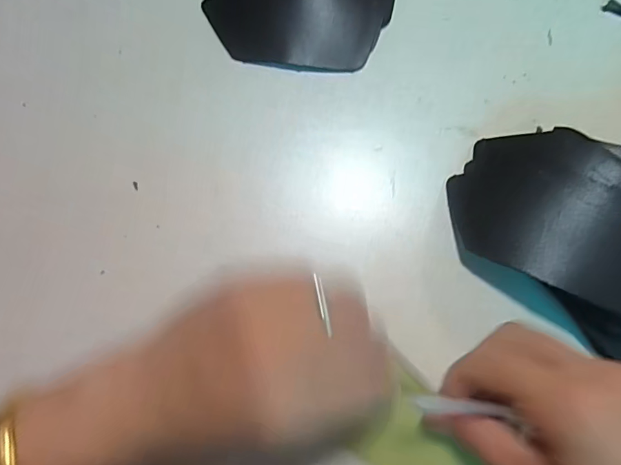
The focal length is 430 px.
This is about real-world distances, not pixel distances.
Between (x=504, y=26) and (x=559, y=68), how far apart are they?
0.169 ft

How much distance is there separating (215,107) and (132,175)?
7.8 cm

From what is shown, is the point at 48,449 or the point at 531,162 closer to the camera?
the point at 48,449

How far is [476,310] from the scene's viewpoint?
0.276 meters

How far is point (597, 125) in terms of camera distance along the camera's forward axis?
0.300 meters

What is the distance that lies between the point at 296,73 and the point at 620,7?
0.822ft

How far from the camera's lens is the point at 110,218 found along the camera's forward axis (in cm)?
30.4

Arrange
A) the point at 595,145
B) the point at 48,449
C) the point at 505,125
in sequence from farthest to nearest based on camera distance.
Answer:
1. the point at 505,125
2. the point at 595,145
3. the point at 48,449

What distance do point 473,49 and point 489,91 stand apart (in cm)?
3.6

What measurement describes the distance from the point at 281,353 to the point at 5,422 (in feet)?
0.409

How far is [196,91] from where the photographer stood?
32.9 cm

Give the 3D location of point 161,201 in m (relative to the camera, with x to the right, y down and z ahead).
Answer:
(-0.104, -0.022, 0.308)

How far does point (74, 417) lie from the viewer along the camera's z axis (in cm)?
19.9

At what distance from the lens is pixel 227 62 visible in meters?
0.331

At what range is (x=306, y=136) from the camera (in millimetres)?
316

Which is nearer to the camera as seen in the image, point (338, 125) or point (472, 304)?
point (472, 304)

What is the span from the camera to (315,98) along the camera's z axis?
323 millimetres

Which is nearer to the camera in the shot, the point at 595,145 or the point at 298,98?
the point at 595,145

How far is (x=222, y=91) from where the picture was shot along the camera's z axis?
329mm

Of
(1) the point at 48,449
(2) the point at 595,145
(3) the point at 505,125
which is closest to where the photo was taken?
(1) the point at 48,449

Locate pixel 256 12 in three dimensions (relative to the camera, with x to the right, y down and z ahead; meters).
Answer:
(-0.041, -0.171, 0.336)

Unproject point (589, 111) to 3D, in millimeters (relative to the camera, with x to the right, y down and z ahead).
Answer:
(200, -87, 303)

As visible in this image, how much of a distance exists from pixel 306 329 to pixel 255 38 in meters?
0.243
